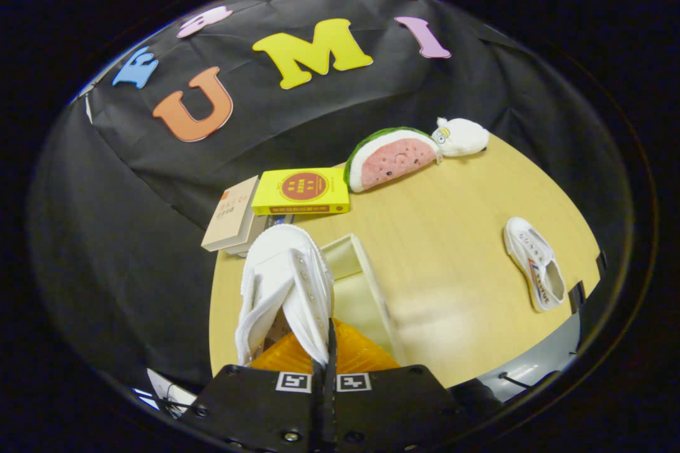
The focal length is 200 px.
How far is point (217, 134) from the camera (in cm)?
59.5
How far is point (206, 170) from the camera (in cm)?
69.0
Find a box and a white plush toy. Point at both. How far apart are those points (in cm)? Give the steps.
Box: pixel (304, 190), depth ≈ 54.9 cm
White plush toy: pixel (461, 137), depth ≈ 44.8 cm
Difference in the image plane ≈ 49.9 cm
Depth difference = 54.9 − 44.8 = 10.1 cm
Total distance = √(difference in the image plane² + depth difference²) = √(49.9² + 10.1²) = 50.9 cm
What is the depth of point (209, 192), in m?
0.770
